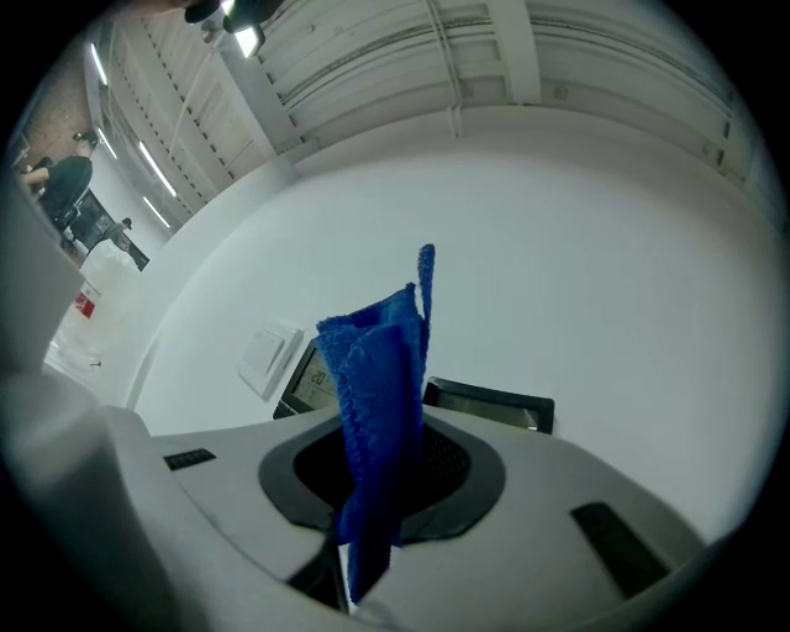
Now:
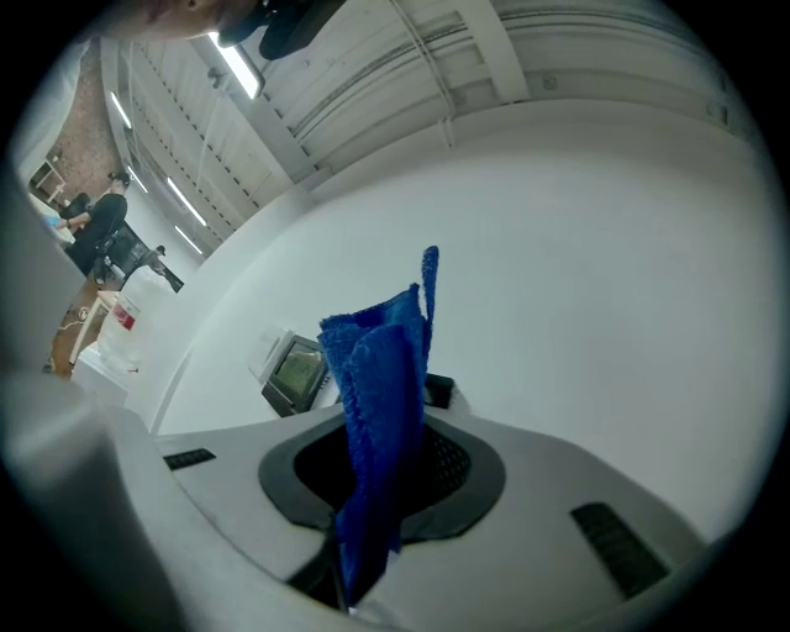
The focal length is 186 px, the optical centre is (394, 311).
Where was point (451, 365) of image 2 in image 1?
[535, 386]
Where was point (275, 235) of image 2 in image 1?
[252, 209]
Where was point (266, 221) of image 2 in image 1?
[242, 194]
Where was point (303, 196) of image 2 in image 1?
[285, 170]
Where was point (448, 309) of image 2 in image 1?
[518, 321]
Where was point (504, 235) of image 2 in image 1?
[552, 245]
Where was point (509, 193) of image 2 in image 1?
[542, 200]
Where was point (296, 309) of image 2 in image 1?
[297, 300]
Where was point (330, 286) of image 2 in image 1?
[343, 276]
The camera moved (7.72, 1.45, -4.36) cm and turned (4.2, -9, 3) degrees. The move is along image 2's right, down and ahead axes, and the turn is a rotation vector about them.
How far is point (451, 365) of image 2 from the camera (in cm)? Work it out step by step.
In image 1: (535, 386)
Lens distortion: too large to triangulate
Depth by eye ≈ 13.2 cm
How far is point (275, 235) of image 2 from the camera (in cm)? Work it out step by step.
In image 1: (252, 209)
Lens distortion: too large to triangulate
Depth by eye ≈ 124.0 cm
